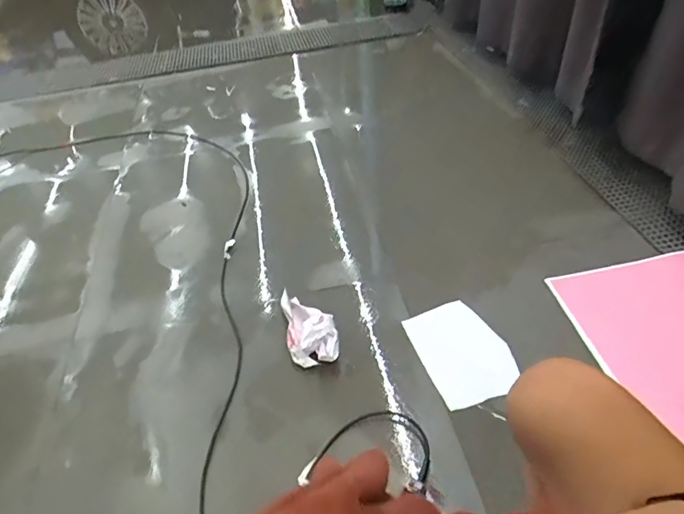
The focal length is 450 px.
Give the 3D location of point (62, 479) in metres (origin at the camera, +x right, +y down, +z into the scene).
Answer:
(-0.521, 0.416, 0.848)

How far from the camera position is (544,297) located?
45.43 inches

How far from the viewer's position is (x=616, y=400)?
1.190ft

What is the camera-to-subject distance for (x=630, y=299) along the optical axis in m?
1.08

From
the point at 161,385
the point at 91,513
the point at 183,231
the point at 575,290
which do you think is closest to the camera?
the point at 91,513

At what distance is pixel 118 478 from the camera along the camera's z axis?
0.83 m

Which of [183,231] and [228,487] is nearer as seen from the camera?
[228,487]

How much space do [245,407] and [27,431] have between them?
1.478 ft

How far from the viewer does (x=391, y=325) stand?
987mm

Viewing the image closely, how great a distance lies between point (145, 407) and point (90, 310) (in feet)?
1.11

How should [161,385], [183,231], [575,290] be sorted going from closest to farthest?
[161,385], [575,290], [183,231]

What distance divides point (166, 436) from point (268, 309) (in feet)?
1.08

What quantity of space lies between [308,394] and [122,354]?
0.43 meters

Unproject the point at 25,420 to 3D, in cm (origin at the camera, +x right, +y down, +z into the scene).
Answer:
(-66.0, 34.0, 94.9)

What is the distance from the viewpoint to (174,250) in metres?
1.28

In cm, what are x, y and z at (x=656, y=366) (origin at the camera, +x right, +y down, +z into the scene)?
(74.8, 26.0, 108.1)

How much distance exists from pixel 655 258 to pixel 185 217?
1.25 metres

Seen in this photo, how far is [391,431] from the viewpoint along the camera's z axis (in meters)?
0.85

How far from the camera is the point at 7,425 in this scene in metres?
0.94

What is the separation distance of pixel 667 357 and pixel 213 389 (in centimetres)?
103.8

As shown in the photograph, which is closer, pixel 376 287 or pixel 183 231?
pixel 376 287

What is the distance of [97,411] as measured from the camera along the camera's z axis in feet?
3.07

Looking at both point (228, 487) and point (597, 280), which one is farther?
point (597, 280)
